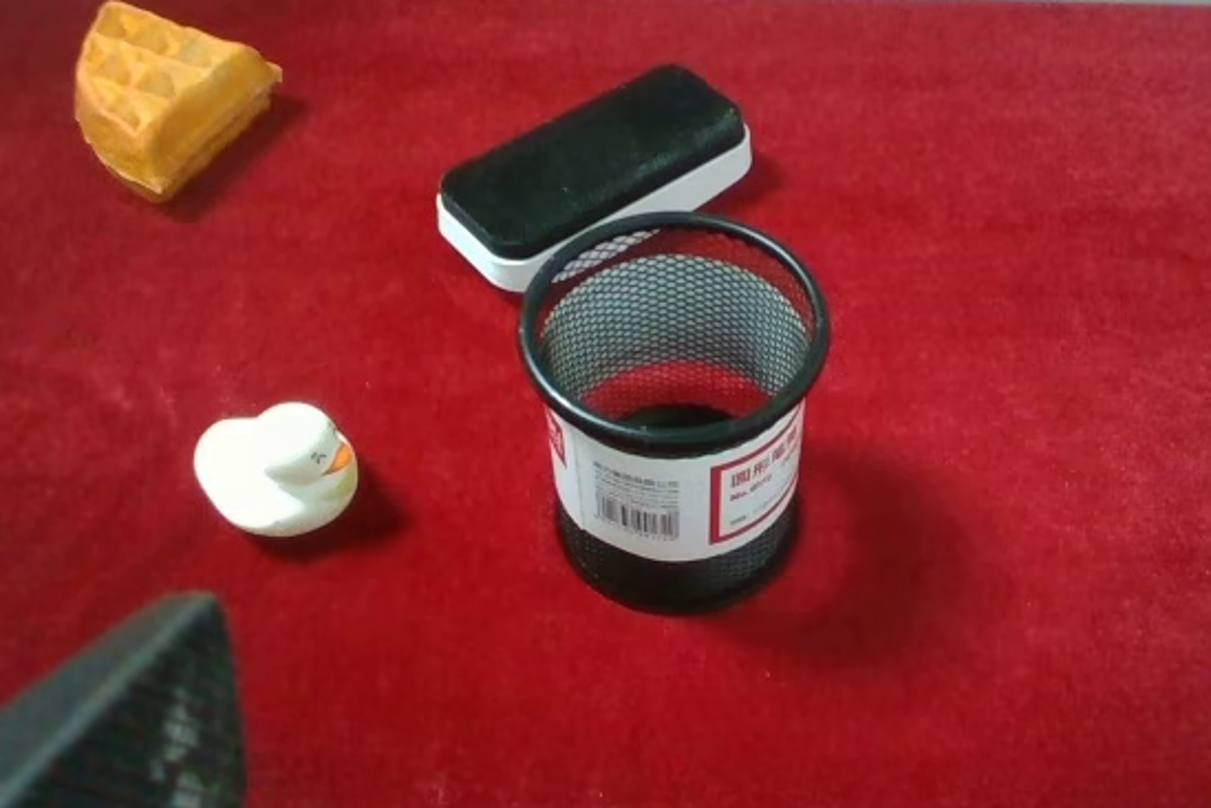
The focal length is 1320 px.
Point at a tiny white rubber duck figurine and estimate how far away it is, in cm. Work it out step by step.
Pixel: (276, 471)
Edge pixels: (206, 493), (352, 450)
Span in the image = √((352 - 206)² + (493 - 450)²) = 152 px
True span ≈ 4.9 cm
Depth = focal length · true span / span in the image = 1320 · 4.9 / 152 = 42.6 cm
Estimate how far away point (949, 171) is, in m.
0.57
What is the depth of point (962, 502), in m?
0.46
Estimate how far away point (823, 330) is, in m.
0.38
